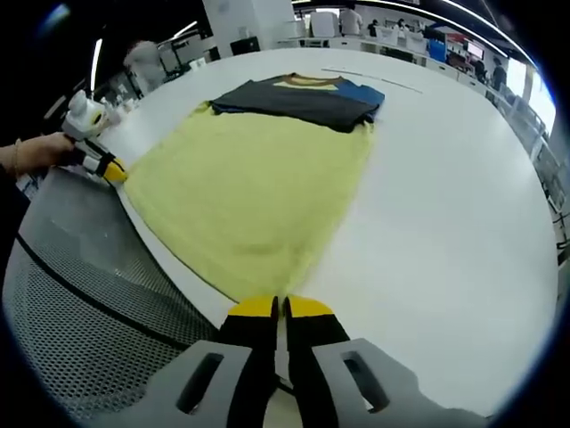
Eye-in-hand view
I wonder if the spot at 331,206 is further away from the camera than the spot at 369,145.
No.
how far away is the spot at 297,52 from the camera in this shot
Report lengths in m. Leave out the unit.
0.675
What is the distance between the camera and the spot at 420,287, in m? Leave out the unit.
0.103
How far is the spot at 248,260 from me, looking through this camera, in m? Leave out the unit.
0.140
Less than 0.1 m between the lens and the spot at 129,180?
No.
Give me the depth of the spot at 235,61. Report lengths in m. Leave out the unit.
0.804
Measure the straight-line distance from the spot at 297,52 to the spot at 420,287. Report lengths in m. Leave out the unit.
1.032
